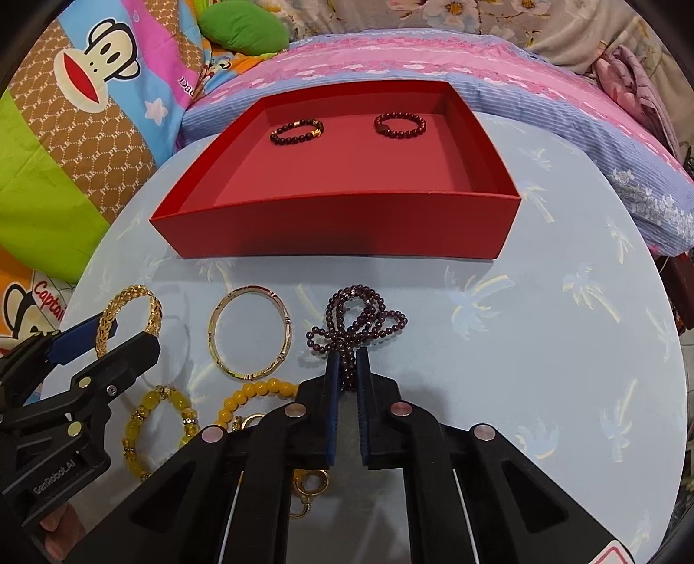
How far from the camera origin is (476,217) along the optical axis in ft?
0.408

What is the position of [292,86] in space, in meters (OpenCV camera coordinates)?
(-0.088, -0.328, 0.332)

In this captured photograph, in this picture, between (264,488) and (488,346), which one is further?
(488,346)

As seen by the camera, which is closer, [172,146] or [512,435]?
[512,435]

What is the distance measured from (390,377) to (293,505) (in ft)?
0.273

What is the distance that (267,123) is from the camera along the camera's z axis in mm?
302

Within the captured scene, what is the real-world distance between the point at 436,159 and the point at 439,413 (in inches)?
8.24

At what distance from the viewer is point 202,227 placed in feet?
0.519

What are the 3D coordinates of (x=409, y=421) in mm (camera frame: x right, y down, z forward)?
(18, 38, 71)

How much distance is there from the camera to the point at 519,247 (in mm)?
155

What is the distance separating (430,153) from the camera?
0.727ft

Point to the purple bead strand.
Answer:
(355, 321)

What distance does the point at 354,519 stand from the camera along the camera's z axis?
9.3 cm

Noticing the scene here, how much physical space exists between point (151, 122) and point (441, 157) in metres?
0.478

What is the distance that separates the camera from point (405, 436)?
6.9cm

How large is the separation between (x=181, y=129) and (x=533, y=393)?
25.55 inches

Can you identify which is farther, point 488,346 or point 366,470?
point 488,346

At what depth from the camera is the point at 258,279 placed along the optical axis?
6.79 inches
